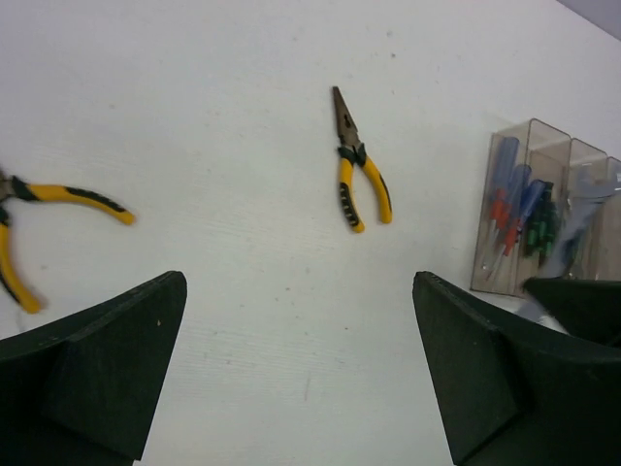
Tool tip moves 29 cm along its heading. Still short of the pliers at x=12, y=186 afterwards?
no
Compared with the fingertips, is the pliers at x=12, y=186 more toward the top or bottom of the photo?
The pliers at x=12, y=186 is nearer the top of the photo than the fingertips.
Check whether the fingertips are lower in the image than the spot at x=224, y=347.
No.
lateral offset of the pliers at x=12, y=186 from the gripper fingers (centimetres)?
My estimate is 23.5 cm to the left.
